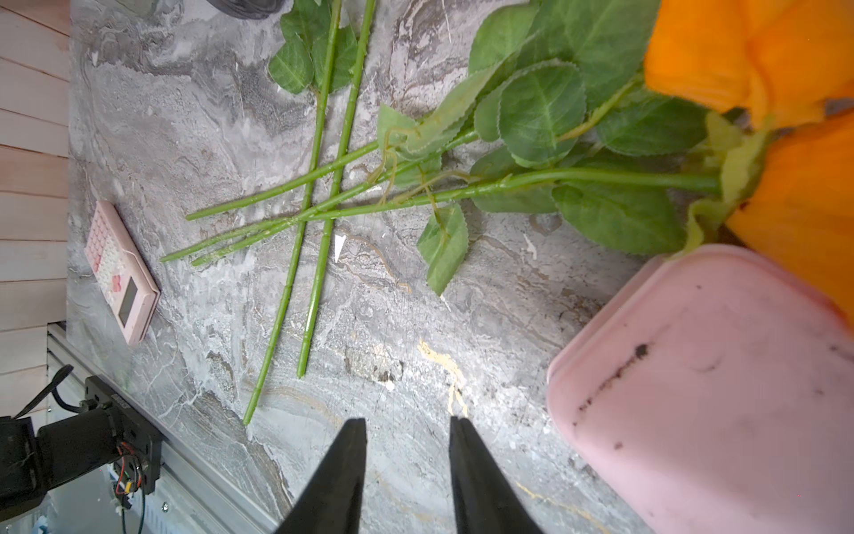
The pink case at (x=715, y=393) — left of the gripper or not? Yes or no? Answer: No.
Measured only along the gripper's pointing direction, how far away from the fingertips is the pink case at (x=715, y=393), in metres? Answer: About 0.010 m.
